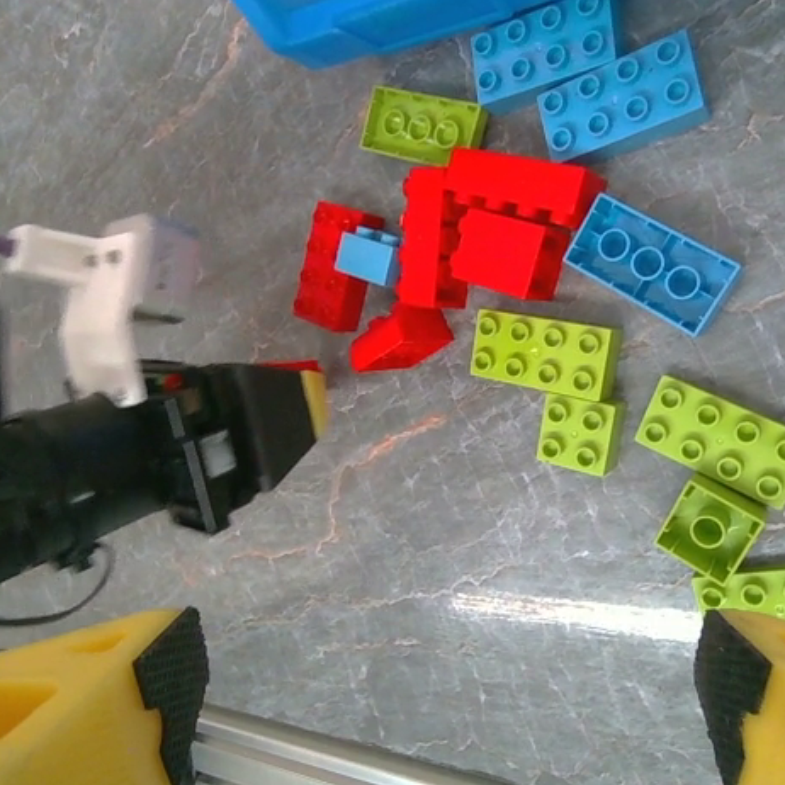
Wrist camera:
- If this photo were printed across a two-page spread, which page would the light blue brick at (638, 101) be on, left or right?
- right
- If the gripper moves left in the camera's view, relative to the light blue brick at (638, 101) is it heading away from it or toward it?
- away from it
